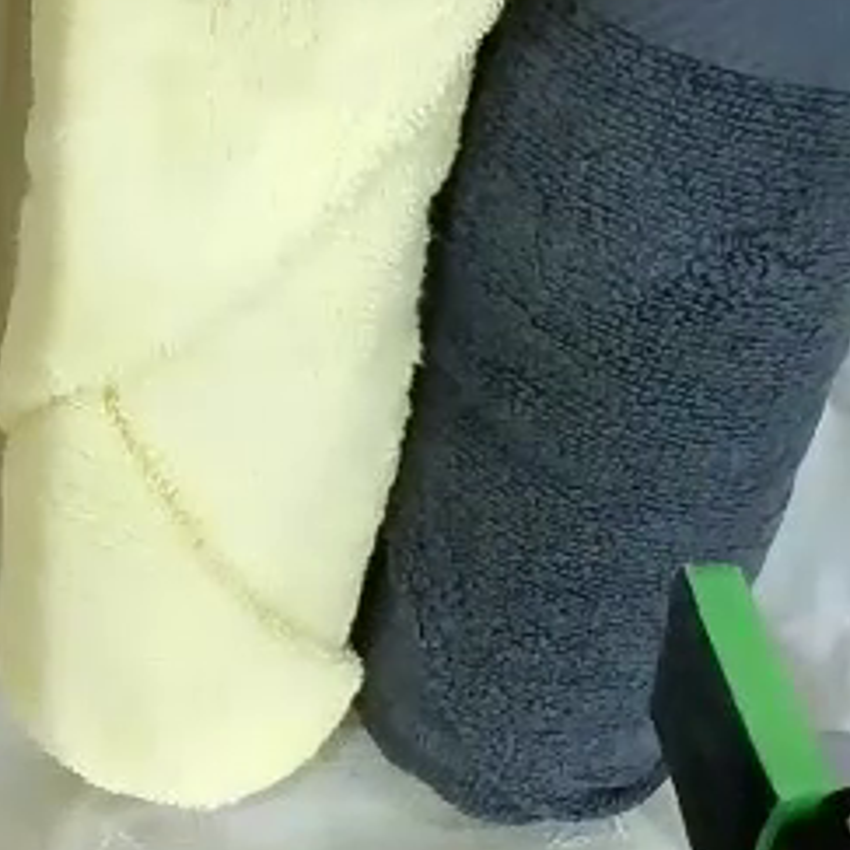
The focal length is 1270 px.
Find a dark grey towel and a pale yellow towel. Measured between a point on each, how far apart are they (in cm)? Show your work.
Dark grey towel: pixel (669, 344), depth ≈ 20.2 cm
Pale yellow towel: pixel (253, 134), depth ≈ 18.5 cm
Gap in the image plane ≈ 7.4 cm
Depth gap = 20.2 - 18.5 = 1.7 cm
Distance = sqrt(gap in the image plane^2 + depth gap^2) = sqrt(7.4^2 + 1.7^2) = 7.6 cm
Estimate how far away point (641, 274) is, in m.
0.196
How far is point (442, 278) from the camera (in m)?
0.219
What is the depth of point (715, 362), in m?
0.203
